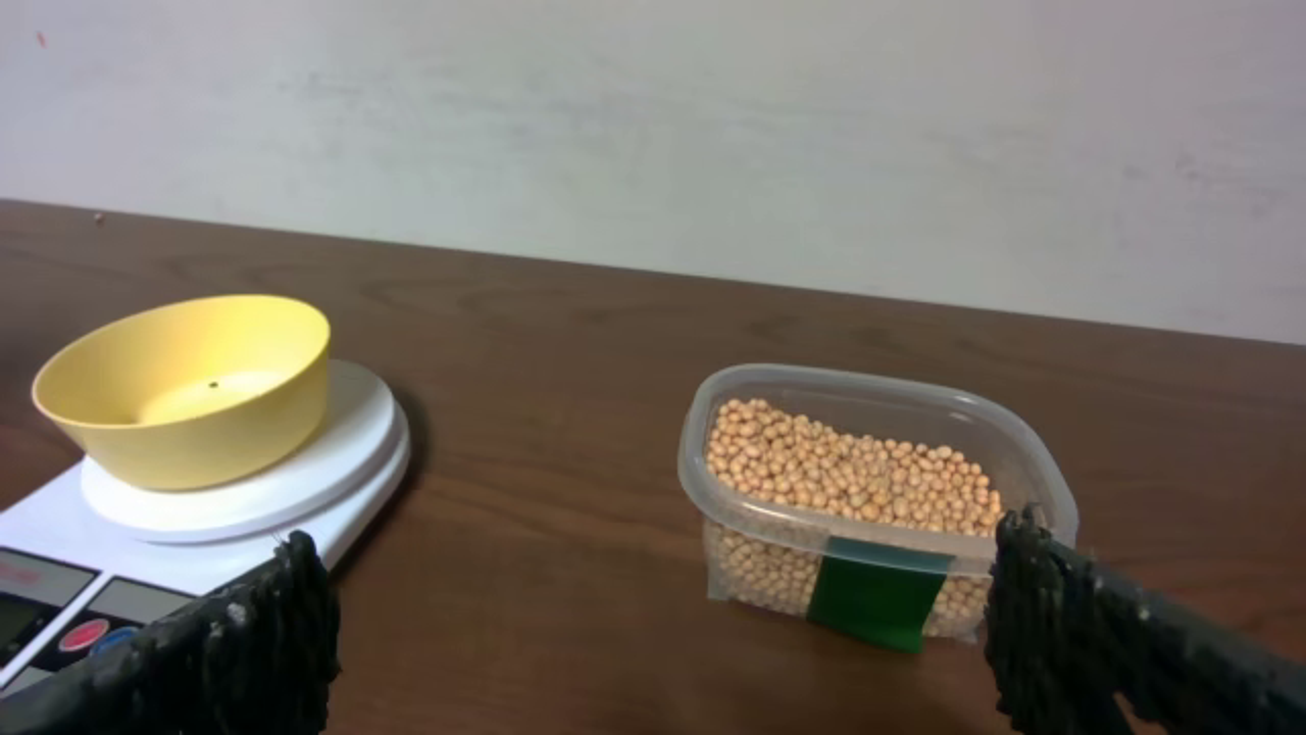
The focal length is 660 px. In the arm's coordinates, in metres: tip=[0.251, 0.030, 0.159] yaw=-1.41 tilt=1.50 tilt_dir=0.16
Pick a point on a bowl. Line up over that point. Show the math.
Bowl: at (184, 390)
Where the gripper would land: below the image
Gap right in the image ≈ -0.233 m
Gap up in the image ≈ 0.218 m
Image right, in the arm's axes = (cos(yaw), sin(yaw)) = (cos(-1.41), sin(-1.41)) = (0.160, -0.987)
Image up, in the arm's axes = (-sin(yaw), cos(yaw)) = (0.987, 0.160)
Move = gap right × image right + gap up × image up = -0.233 × (0.160, -0.987) + 0.218 × (0.987, 0.160) = (0.178, 0.265) m
Goal = tip + move = (0.251, 0.030) + (0.178, 0.265) = (0.429, 0.295) m
Length of the move = √(0.178² + 0.265²) = 0.319 m
Lined up before the move (within 0.02 m)? 0.319 ≥ 0.02, so no
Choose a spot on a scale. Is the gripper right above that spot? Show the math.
Scale: at (115, 550)
Where the gripper would land: below the image
Gap right in the image ≈ -0.223 m
Gap up in the image ≈ 0.138 m
Image right, in the arm's axes = (cos(yaw), sin(yaw)) = (cos(-1.41), sin(-1.41)) = (0.160, -0.987)
Image up, in the arm's axes = (-sin(yaw), cos(yaw)) = (0.987, 0.160)
Move = gap right × image right + gap up × image up = -0.223 × (0.160, -0.987) + 0.138 × (0.987, 0.160) = (0.101, 0.242) m
Goal = tip + move = (0.251, 0.030) + (0.101, 0.242) = (0.352, 0.272) m
Length of the move = √(0.101² + 0.242²) = 0.262 m
Lined up (within 0.02 m)? 0.262 ≥ 0.02, so no
